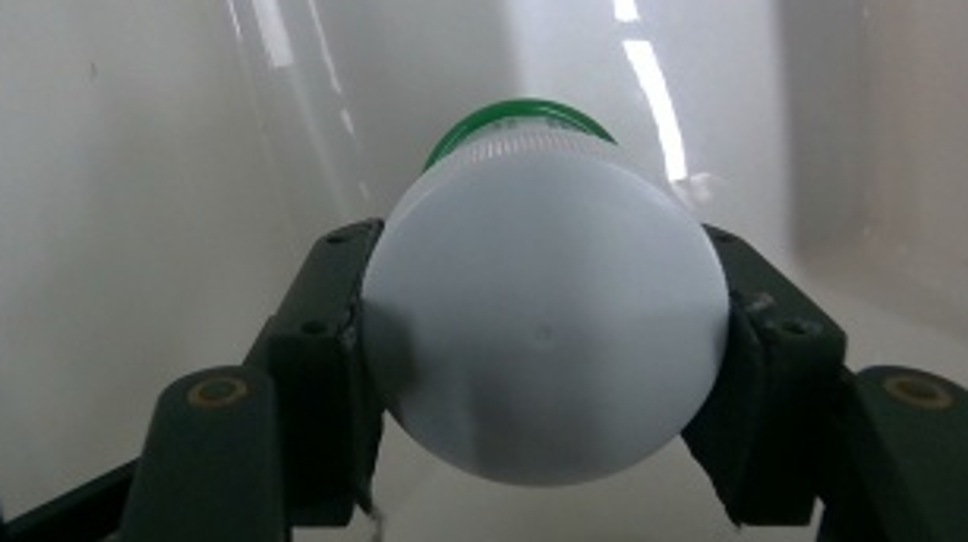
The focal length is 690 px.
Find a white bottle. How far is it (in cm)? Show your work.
Location: (547, 319)
Edges: (406, 197), (676, 434)
Size in the image = √((676 - 406)² + (434 - 197)²) = 359 px
Physical size ≈ 4.4 cm
Depth = focal length × physical size / size in the image = 690 × 4.4 / 359 = 8.5 cm
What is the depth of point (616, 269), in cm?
7.9
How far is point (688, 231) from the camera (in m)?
0.079
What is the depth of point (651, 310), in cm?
8.0
